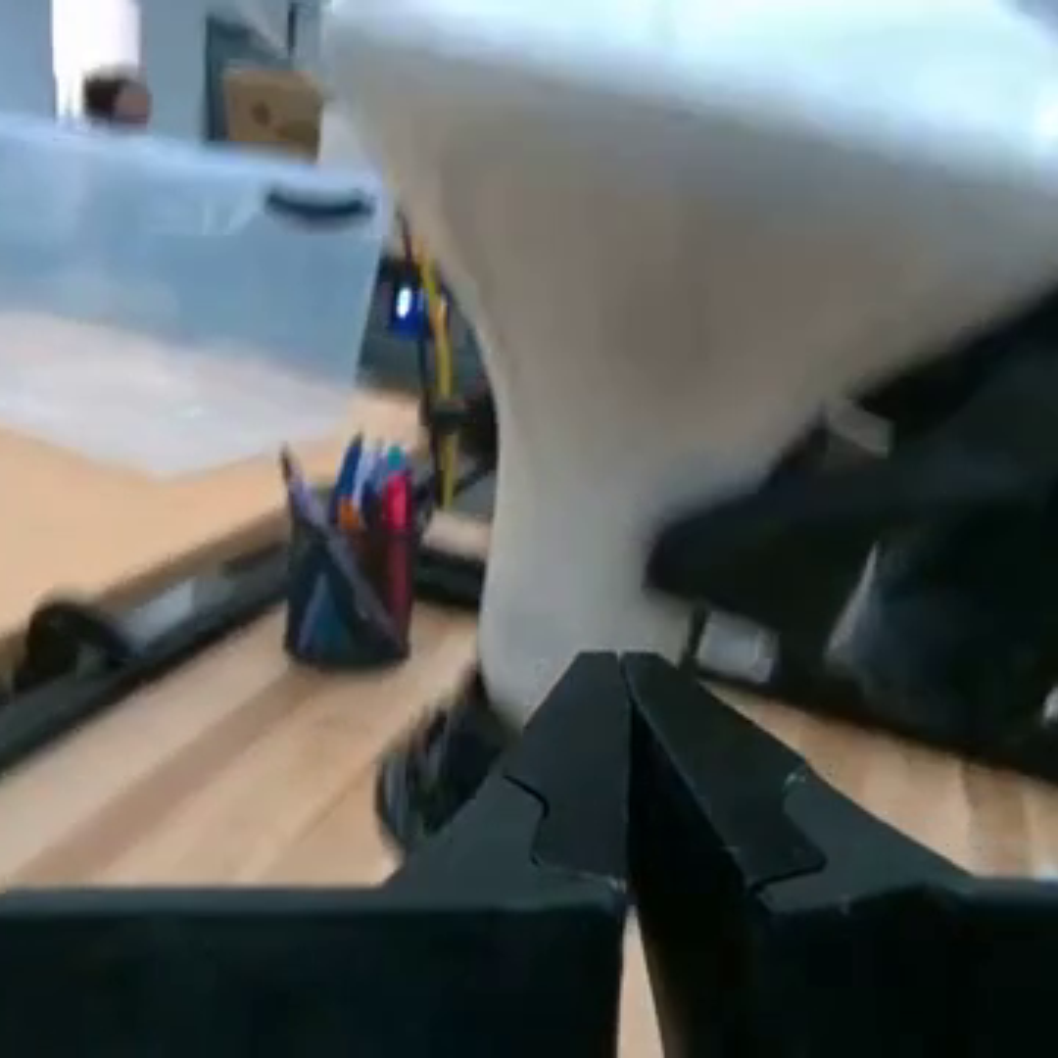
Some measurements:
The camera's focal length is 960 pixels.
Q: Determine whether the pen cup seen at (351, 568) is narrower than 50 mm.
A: No
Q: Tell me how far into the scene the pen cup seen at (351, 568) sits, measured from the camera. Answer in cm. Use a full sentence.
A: Seen from the camera, the pen cup seen at (351, 568) lies at a depth of 56.3 cm.
